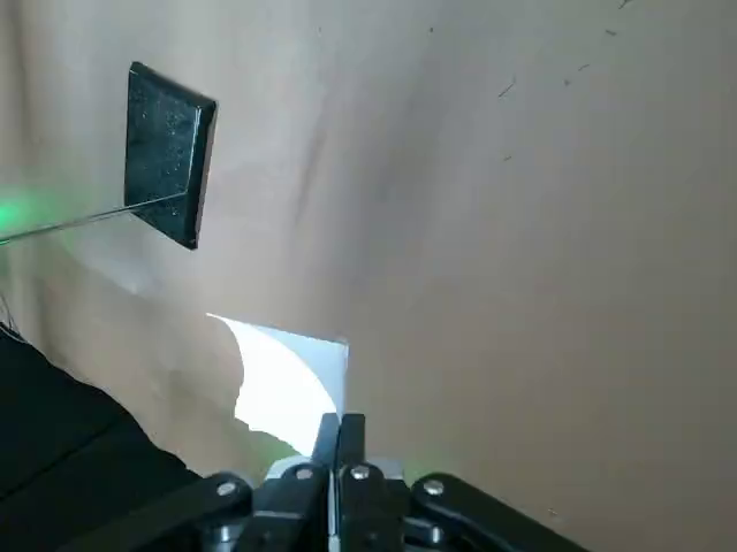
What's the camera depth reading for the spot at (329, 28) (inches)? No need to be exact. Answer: Around 17 inches
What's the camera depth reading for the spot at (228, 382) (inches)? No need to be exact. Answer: Around 28 inches
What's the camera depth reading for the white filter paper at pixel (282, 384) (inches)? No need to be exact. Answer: Around 7 inches
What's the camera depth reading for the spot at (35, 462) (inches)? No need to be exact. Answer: Around 33 inches
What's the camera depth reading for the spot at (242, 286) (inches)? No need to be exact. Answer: Around 24 inches
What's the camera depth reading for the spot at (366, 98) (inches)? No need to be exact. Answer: Around 17 inches
